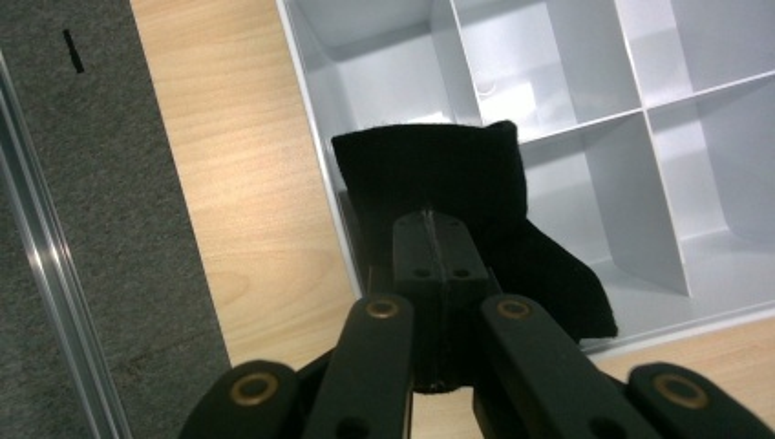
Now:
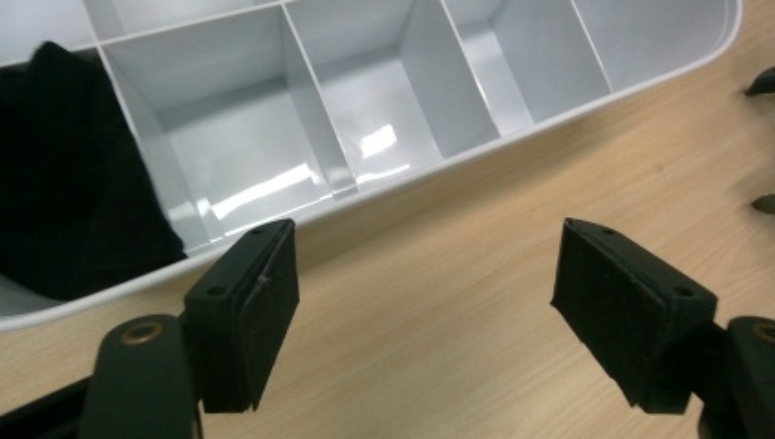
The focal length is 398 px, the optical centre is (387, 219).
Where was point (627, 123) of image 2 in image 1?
out of view
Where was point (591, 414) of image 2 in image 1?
out of view
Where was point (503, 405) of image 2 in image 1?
out of view
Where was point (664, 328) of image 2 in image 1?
on the gripper
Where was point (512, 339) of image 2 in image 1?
hidden
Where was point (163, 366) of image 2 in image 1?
on the gripper
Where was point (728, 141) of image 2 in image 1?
out of view
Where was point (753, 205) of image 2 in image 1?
out of view
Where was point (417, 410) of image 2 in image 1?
out of view
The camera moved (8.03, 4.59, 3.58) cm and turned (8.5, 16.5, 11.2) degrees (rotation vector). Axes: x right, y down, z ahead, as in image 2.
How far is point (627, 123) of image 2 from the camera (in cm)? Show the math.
In image 1: out of view, so can't triangulate
Depth by eye ≈ 24.9 cm
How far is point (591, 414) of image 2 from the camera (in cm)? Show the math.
In image 1: out of view, so can't triangulate
Depth by eye ≈ 21.9 cm
